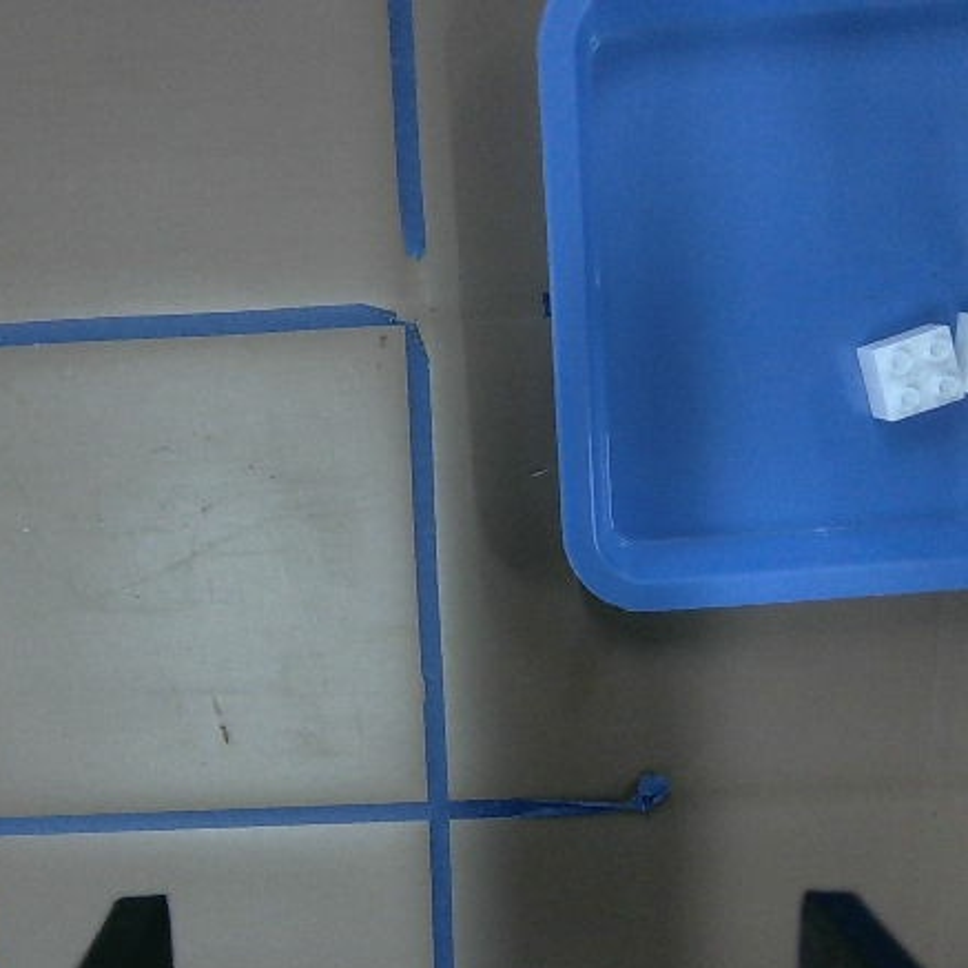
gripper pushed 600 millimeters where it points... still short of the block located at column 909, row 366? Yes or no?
no
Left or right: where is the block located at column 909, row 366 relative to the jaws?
It's right for the block located at column 909, row 366.
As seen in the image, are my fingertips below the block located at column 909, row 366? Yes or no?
Yes.
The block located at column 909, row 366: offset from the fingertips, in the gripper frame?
Go 193 millimeters right, 97 millimeters up and 283 millimeters forward.
